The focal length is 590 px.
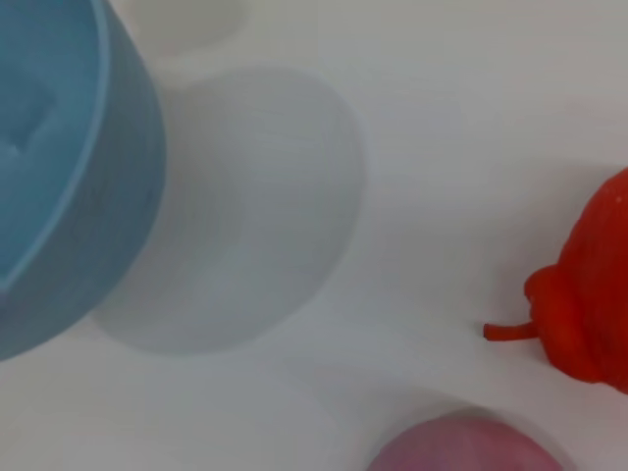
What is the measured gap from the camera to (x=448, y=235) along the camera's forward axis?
265mm

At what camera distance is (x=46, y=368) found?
0.286 m

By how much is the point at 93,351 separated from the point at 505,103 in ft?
0.746

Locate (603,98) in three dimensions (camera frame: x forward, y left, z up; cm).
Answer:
(27.2, -12.8, 6.3)

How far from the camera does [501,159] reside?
0.273 metres

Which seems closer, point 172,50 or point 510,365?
point 510,365

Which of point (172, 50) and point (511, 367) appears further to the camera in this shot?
point (172, 50)

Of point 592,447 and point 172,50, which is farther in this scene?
point 172,50

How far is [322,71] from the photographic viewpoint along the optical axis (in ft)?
1.038

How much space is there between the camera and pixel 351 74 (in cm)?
31.2

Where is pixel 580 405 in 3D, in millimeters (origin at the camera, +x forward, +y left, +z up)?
(235, -101, -66)

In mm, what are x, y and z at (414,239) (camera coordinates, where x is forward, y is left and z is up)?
(267, -42, -1)

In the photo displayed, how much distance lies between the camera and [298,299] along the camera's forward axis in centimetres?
26.7

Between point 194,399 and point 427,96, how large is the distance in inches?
7.13

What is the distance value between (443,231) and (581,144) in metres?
0.072

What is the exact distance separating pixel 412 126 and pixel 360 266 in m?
0.077

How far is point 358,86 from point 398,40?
0.034 meters

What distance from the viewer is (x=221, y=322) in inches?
10.96

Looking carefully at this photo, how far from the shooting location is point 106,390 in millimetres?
272

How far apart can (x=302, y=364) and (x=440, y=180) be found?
0.345 feet

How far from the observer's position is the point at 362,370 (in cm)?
24.9
